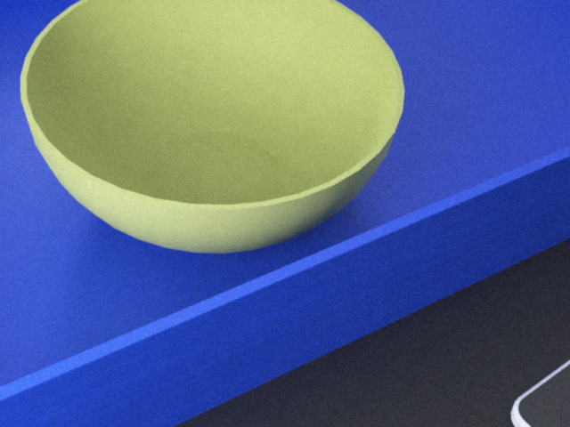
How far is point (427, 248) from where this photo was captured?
479mm

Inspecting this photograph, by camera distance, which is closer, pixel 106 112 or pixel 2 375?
pixel 2 375

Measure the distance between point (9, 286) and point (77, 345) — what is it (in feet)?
0.175

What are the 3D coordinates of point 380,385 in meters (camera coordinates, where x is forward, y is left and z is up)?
(0.482, -0.047, -0.084)

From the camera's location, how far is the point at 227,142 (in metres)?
0.588

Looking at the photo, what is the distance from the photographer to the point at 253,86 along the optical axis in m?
0.602

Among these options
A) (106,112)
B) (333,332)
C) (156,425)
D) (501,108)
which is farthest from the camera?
(501,108)

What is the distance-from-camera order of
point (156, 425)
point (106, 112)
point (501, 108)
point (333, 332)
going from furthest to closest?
point (501, 108), point (106, 112), point (333, 332), point (156, 425)

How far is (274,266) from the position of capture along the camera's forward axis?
0.527 metres

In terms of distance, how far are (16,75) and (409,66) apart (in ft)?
0.838

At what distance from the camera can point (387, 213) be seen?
0.560 m

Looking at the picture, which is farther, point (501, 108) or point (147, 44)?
point (501, 108)

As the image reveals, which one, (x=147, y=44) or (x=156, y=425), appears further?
(x=147, y=44)

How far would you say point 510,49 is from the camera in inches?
26.74

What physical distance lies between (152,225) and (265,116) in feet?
0.527

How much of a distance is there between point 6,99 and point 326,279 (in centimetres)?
27.0

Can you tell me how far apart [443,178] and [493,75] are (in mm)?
112

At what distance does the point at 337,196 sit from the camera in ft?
1.549

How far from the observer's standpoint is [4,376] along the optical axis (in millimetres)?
468

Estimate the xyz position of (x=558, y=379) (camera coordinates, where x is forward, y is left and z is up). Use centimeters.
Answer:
(48.1, -13.3, -8.1)

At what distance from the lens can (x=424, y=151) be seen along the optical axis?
0.599 metres

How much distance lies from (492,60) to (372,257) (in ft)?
0.874

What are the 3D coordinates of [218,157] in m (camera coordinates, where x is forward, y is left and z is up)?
(0.578, 0.039, 0.033)
